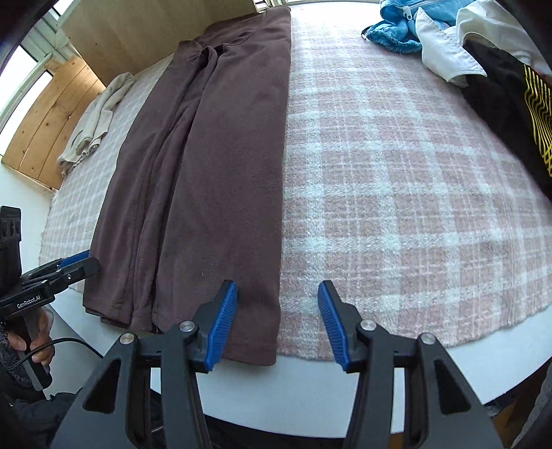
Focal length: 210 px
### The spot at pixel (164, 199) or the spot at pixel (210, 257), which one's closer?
the spot at pixel (210, 257)

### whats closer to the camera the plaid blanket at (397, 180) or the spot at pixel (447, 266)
the spot at pixel (447, 266)

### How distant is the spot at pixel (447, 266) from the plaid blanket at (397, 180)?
roughly 2.8 inches

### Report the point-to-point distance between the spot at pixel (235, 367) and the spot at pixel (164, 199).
roughly 5.7 inches

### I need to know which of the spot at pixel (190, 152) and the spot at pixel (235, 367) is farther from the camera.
the spot at pixel (190, 152)

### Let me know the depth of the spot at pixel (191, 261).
roughly 5.2 inches

